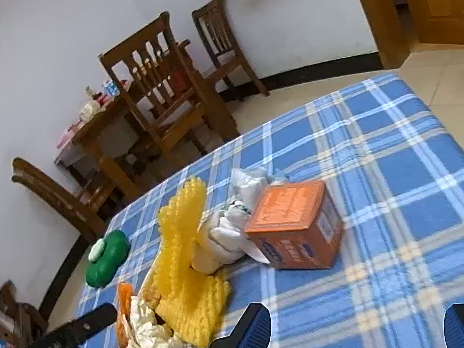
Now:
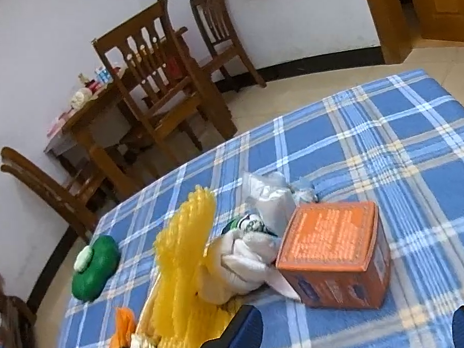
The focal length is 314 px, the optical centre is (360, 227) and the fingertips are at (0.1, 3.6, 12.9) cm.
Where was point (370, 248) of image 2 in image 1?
[313, 213]
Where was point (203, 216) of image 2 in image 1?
[196, 199]
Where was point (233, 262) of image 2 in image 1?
[217, 233]
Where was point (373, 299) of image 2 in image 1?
[324, 259]
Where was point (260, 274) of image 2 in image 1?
[237, 241]
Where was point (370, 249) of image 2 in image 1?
[313, 214]
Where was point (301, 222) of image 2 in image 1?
[267, 198]
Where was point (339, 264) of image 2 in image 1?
[289, 225]
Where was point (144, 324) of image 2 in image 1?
[145, 291]
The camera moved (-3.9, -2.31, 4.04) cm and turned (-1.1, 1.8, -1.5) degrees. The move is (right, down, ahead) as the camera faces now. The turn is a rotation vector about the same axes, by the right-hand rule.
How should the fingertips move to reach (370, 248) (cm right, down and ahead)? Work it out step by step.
In image 1: (313, 213)
Lens distortion: small
Without the rotation = (313, 213) rotated by (1.1, -1.8, 1.5) degrees = (303, 206)
Parallax in x = 303 - 370 = -67 px
Pixels from centre = 303 - 360 = -57 px
Depth = (focal length * move right - pixels from centre * move ahead) / parallax = (314 * (-3.9) - (-57) * 4.04) / (-67) = (-1224.6 - (-230.28)) / (-67) = -994.32 / (-67) = 14.8 cm
Right of the camera = (x - centre x) * depth / focal length = (370 - 360) * 14.8 / 314 = 0.5 cm
Down from the camera = (y - centre y) * depth / focal length = (248 - 227) * 14.8 / 314 = 1.0 cm
From the fingertips = (right, down, depth) - fingertips = (0.5, 1.0, 14.8) - (0.1, 3.6, 12.9) = (0.4, -2.6, 1.9) cm
Between the fingers? no
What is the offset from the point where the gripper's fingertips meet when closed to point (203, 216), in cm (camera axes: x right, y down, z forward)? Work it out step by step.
In image 1: (196, 199)
Lens distortion: too large to triangulate
Estimated depth ~ 17.2 cm
Right of the camera ~ -9.4 cm
Down from the camera ~ -0.6 cm
From the fingertips = (right, down, depth) - fingertips = (-9.4, -0.6, 17.2) - (0.1, 3.6, 12.9) = (-9.5, -4.2, 4.3) cm
Between the fingers? no
